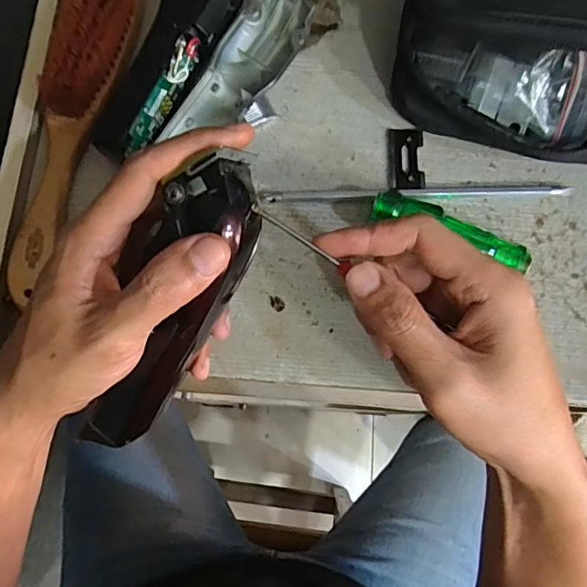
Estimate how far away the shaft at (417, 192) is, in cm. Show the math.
Edge pixels: (258, 198), (573, 188)
True size ~ 19.5 cm
Size in pixels = sqrt((573 - 258)**2 + (198 - 188)**2) = 315 px
Focal length ~ 510 px
Depth = focal length * true size / size in pixels = 510 * 19.5 / 315 = 31.6 cm
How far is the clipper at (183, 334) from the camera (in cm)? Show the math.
Edge pixels: (242, 160), (86, 440)
True size ~ 16.0 cm
Size in pixels = sqrt((242 - 86)**2 + (440 - 160)**2) = 321 px
Depth = focal length * true size / size in pixels = 510 * 16.0 / 321 = 25.4 cm
